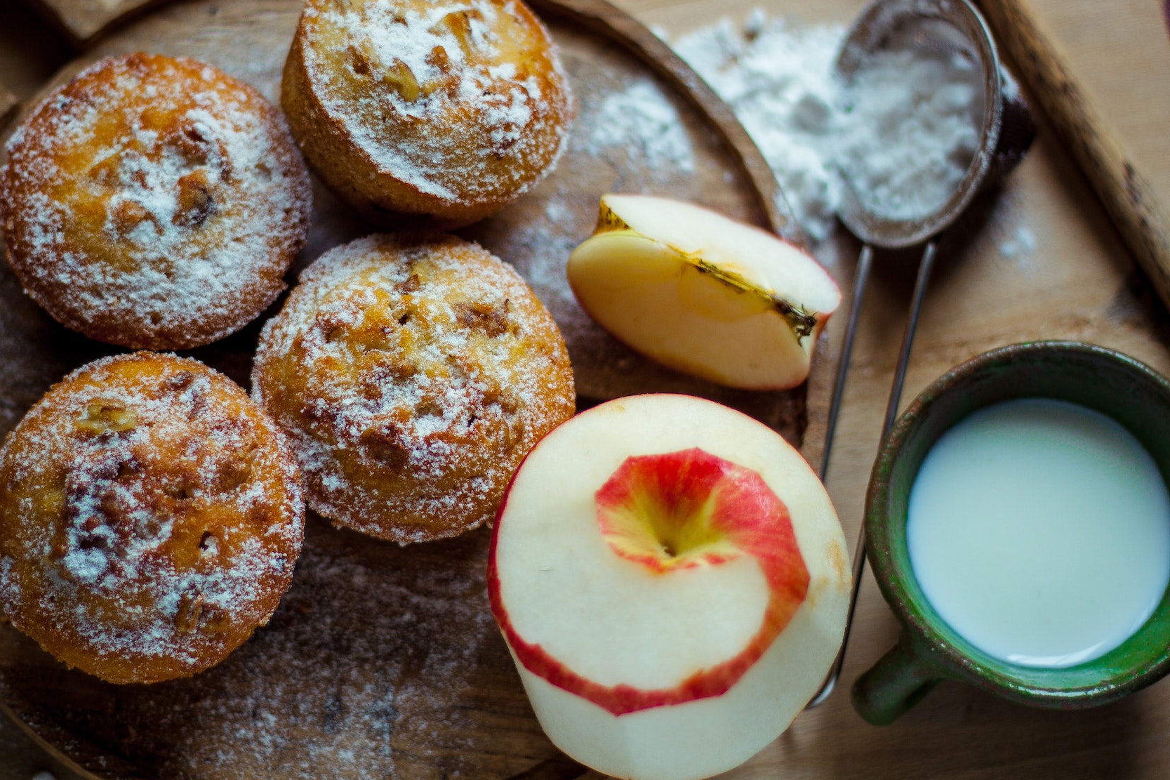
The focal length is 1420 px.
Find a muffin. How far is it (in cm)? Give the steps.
Location: (143, 517)
Edges: (84, 668), (203, 366)
Apparent size = √((203 − 84)² + (668 − 366)²) = 325 px
Actual size ≈ 6.6 cm
Depth = focal length × actual size ÷ apparent size = 1420 × 6.6 ÷ 325 = 28.8 cm
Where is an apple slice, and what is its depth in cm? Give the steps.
Location: (701, 291)
Edges: (580, 246), (817, 337)
Apparent size = √((817 − 580)² + (337 − 246)²) = 254 px
Actual size ≈ 5.6 cm
Depth = focal length × actual size ÷ apparent size = 1420 × 5.6 ÷ 254 = 31.3 cm
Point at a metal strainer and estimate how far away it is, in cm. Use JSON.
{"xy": [994, 159], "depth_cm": 33.6}
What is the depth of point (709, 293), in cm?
30.9
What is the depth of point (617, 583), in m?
0.275
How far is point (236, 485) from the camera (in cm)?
29.1
